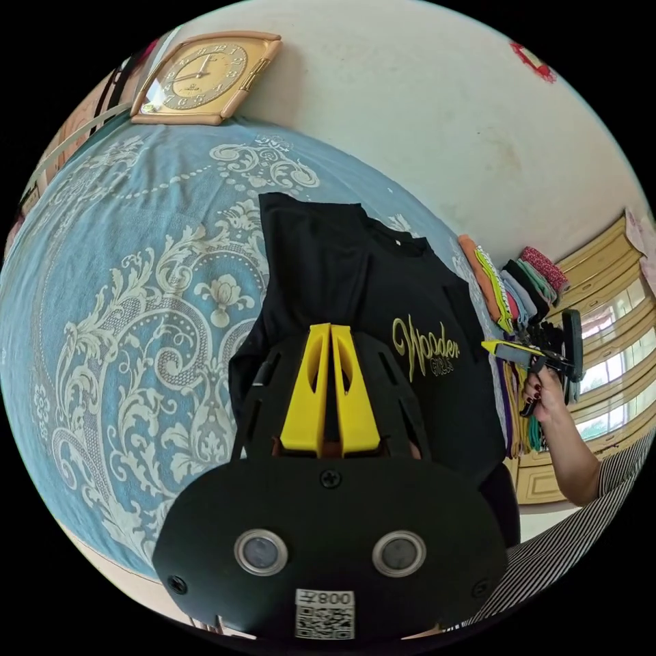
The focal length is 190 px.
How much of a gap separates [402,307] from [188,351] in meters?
0.347

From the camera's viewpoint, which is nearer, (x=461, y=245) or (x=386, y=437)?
(x=386, y=437)

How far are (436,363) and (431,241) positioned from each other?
48.5cm

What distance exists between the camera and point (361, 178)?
1.645ft

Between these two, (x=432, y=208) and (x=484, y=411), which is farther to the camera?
(x=432, y=208)

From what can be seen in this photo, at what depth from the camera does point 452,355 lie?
0.395 m

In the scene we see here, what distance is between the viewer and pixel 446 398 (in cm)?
34.1

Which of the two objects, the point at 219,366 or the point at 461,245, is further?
the point at 461,245

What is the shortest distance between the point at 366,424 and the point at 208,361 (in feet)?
0.570

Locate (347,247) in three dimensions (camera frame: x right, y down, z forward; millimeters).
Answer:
(29, -157, 329)

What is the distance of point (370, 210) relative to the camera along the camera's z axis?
43.8cm

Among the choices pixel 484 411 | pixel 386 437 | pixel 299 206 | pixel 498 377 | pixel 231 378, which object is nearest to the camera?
pixel 386 437

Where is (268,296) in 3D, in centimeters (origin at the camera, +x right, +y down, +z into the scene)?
(-7.7, -4.5, 22.5)

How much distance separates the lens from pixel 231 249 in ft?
0.735

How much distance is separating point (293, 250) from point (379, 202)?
0.407 metres

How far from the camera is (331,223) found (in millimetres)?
327

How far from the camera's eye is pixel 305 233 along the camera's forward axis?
0.282m

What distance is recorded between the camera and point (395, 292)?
0.359 metres

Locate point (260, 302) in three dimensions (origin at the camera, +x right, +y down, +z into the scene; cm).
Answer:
(-8.7, -3.8, 22.3)

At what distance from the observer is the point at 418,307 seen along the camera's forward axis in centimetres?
38.1

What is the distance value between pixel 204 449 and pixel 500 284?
1152 millimetres

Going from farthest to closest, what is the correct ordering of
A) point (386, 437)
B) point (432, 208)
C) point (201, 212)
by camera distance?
1. point (432, 208)
2. point (201, 212)
3. point (386, 437)

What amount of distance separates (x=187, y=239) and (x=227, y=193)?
128 millimetres
